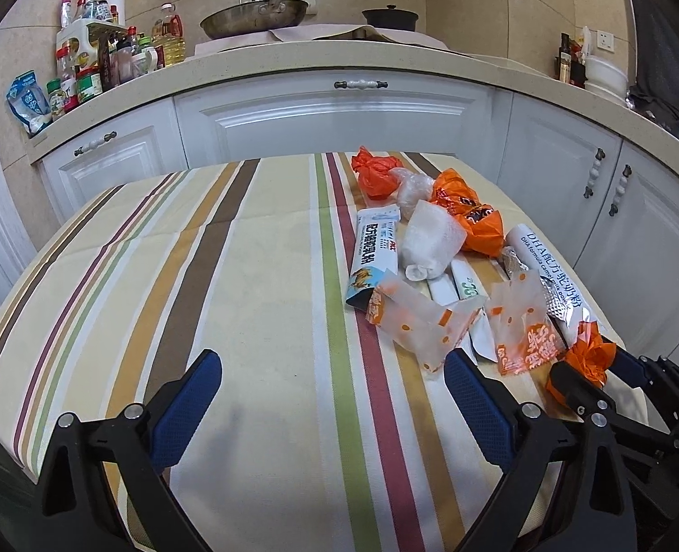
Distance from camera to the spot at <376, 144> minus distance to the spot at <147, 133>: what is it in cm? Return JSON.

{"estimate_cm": 19.0}

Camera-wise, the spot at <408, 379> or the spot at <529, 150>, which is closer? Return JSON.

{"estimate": "spot at <408, 379>"}

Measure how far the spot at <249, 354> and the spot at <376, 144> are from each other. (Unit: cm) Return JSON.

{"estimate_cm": 59.2}

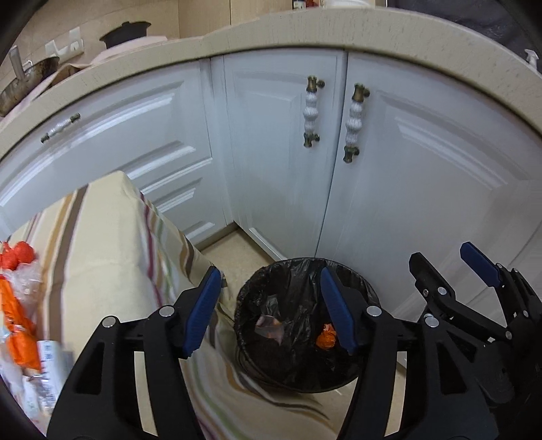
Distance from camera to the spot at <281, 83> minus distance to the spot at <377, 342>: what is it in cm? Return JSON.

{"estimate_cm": 26.4}

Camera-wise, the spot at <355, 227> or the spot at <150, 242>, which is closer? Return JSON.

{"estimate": "spot at <150, 242>"}

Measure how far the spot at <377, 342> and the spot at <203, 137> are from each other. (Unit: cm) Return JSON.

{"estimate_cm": 63.6}

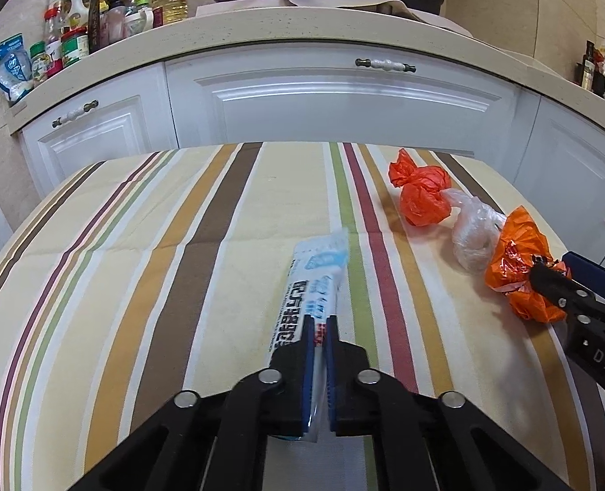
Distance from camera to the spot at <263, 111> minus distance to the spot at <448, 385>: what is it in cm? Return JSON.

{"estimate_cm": 32.8}

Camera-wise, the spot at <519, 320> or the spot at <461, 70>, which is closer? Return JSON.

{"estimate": "spot at <519, 320>"}

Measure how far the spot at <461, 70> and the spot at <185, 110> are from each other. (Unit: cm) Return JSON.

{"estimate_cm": 56.0}

